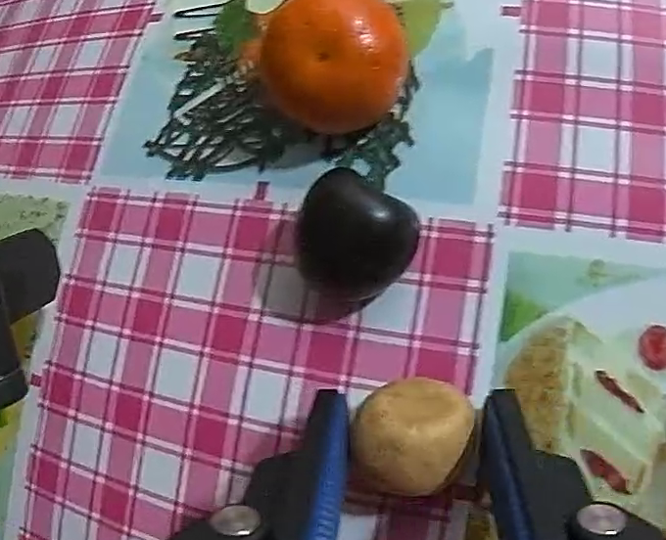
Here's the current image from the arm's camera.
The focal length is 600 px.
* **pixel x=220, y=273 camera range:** 0.156 m.
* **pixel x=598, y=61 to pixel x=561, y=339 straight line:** 0.074 m.
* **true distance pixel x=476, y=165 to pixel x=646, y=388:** 0.067 m.
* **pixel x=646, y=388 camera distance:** 0.118 m.
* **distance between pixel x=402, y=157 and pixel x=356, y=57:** 0.030 m.
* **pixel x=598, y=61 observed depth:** 0.139 m.
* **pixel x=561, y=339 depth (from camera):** 0.127 m.
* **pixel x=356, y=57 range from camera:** 0.130 m.
